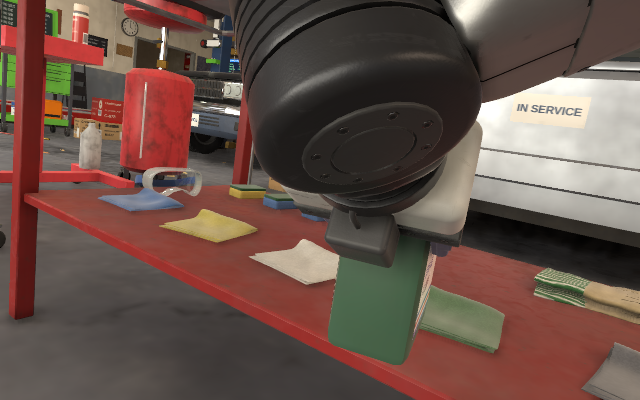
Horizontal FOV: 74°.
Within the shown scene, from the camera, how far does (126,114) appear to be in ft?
8.72

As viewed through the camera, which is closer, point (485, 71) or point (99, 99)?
point (485, 71)

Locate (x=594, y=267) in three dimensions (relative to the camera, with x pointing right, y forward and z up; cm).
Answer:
(153.0, 239.0, -37.6)

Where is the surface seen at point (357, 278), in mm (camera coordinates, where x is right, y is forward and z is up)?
(25, 286, -52)

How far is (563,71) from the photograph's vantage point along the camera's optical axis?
0.14 m

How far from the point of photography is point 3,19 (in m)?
4.88

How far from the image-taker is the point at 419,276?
274mm

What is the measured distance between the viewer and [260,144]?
12.3 cm

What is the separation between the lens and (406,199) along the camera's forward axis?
0.18 m

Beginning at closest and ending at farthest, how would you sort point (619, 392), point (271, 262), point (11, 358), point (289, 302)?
1. point (619, 392)
2. point (289, 302)
3. point (271, 262)
4. point (11, 358)

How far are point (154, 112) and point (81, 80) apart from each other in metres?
8.25

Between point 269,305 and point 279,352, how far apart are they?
1.699 ft

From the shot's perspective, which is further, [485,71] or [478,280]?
[478,280]

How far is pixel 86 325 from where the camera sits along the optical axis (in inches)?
39.92

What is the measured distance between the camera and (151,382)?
0.84 metres

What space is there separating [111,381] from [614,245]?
11.588 feet

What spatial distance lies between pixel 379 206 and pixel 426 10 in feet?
0.29

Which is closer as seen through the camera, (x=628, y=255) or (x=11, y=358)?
(x=11, y=358)

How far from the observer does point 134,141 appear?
8.668 feet

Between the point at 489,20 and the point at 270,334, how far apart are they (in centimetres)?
107.7

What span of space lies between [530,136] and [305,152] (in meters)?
2.06

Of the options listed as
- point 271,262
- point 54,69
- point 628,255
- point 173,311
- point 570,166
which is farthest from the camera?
point 54,69

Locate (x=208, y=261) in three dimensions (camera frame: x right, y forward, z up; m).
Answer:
(-0.178, 0.686, -0.098)
